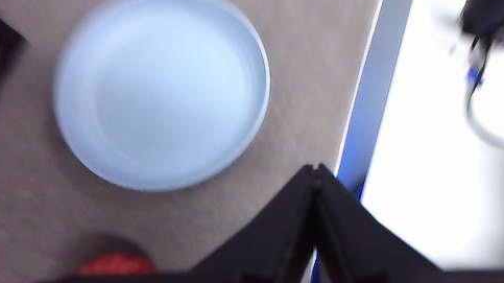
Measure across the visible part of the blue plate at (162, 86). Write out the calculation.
Real size ≈ 20.1 cm
Opposite edges: (52, 87), (269, 87)
Apparent size = 269 - 52 = 217 px
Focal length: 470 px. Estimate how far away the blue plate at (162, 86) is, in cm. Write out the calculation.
Distance from the camera = focal length * real size / apparent size = 470 * 20.1 / 217 = 43.5 cm
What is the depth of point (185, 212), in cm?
43.5
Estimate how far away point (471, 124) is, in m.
0.512
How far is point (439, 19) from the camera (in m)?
0.509
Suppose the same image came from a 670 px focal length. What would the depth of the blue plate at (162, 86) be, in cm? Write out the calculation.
Distance from the camera = focal length * real size / apparent size = 670 * 20.1 / 217 = 62.1 cm
